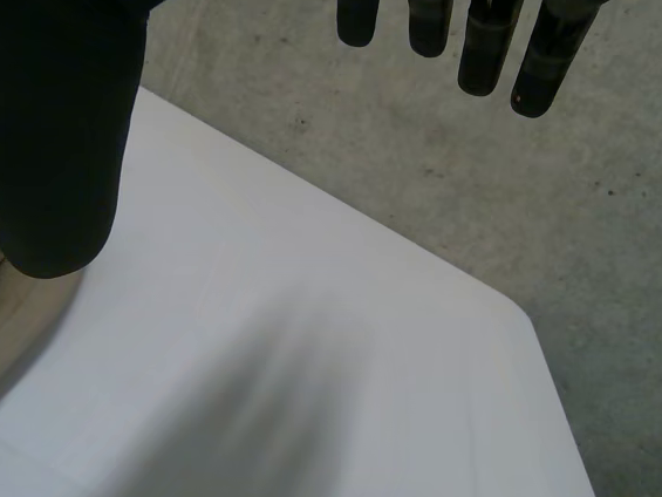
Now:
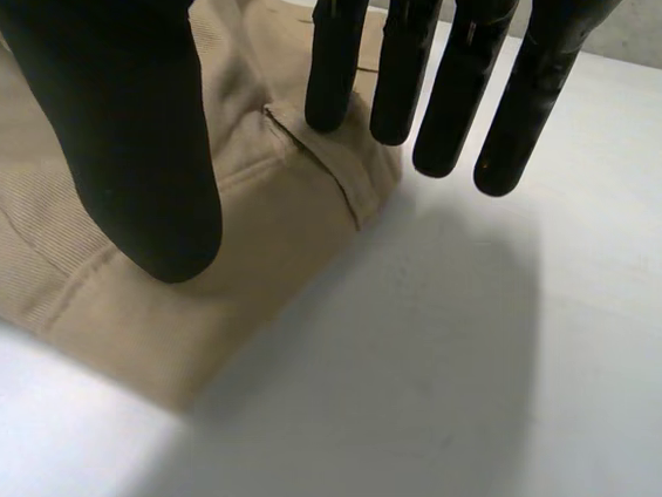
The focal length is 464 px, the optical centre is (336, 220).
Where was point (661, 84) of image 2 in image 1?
[403, 257]
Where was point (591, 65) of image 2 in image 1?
[359, 226]
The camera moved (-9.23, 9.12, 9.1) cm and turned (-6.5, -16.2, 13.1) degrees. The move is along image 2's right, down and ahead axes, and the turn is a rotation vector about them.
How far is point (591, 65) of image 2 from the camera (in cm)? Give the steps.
In image 1: (359, 226)
Lens distortion: small
Without the rotation = (359, 226) rotated by (6.5, 16.2, -13.1) degrees = (490, 151)
Shift in x = 490 − 591 = -101 px
Pixels from centre = 490 − 336 = 154 px
Depth = (focal length × move right − pixels from centre × move ahead) ÷ shift = (464 × (-9.23) − 154 × 9.1) ÷ (-101) = (-4282.72 − 1401.4) ÷ (-101) = -5684.12 ÷ (-101) = 56.3 cm
